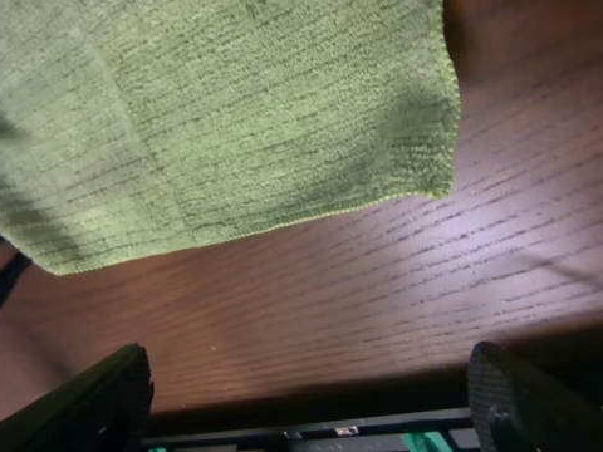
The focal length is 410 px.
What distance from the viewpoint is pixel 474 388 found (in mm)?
92

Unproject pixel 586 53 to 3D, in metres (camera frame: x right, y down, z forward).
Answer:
(0.086, -0.052, 0.120)

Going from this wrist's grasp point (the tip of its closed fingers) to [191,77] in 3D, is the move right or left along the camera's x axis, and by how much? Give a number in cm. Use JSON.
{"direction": "left", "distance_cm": 4.8}

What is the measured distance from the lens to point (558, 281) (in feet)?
0.517

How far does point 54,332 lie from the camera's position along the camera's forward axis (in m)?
0.347

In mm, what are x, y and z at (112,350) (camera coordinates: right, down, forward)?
(-150, 99, 324)

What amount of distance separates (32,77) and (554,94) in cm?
24.1

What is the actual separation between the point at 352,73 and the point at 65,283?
0.263 m

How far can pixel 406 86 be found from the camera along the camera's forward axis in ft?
0.452

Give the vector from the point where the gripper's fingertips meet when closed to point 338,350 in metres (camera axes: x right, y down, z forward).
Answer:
(0.020, 0.034, 0.128)

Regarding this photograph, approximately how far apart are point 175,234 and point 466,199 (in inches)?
5.96

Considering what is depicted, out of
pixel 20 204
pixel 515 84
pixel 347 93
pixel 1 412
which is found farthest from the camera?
pixel 1 412

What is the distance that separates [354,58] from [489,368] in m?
0.112

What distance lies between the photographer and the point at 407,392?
217 millimetres

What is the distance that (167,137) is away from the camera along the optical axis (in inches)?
7.72

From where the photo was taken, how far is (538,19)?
121mm

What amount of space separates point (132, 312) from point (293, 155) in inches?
7.15

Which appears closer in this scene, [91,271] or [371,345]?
[371,345]

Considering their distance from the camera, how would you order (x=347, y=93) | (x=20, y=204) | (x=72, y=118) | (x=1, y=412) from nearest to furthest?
(x=347, y=93)
(x=72, y=118)
(x=20, y=204)
(x=1, y=412)

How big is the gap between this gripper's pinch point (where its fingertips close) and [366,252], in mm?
98

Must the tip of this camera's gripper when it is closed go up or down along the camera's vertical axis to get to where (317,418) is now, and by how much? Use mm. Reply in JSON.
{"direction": "down", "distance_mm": 79}

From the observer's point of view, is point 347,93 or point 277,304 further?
point 277,304

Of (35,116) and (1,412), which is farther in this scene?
(1,412)

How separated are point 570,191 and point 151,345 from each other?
274 mm

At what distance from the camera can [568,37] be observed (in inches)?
4.73

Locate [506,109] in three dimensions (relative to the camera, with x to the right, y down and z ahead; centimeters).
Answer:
(6.9, -3.9, 13.6)

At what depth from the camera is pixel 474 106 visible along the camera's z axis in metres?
0.139
